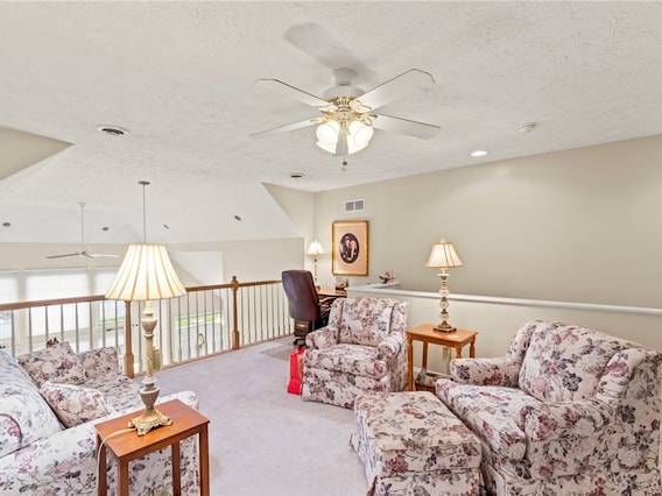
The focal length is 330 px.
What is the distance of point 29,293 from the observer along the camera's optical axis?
6.53 metres

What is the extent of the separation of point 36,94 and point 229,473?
269 centimetres

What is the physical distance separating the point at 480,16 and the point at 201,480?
251cm

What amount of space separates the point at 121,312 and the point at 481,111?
825 cm

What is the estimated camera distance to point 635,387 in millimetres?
1817

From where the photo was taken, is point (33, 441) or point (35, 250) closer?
point (33, 441)

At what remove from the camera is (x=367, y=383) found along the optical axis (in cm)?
285

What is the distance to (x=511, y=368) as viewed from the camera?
2444 millimetres

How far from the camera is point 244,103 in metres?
2.21

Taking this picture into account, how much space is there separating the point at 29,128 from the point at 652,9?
3.92 metres

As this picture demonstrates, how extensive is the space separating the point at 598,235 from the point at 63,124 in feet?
15.6

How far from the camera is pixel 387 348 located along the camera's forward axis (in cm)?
293

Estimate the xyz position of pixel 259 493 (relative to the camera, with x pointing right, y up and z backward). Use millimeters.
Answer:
(-421, -1431, -1903)

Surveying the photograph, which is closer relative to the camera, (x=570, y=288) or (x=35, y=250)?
(x=570, y=288)

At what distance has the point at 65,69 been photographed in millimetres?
1742

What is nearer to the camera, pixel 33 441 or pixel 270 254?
pixel 33 441

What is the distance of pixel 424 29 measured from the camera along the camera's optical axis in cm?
150

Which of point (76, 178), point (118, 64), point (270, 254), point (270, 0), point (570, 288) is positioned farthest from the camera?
point (270, 254)

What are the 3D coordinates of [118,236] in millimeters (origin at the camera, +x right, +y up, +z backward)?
(-4922, 253, -7420)

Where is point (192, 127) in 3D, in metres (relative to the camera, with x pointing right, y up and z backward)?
(-1.13, 0.98, -2.63)

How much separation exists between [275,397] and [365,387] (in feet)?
2.96

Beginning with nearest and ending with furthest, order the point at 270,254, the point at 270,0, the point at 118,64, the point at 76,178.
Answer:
the point at 270,0, the point at 118,64, the point at 76,178, the point at 270,254

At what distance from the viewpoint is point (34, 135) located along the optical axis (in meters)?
2.69
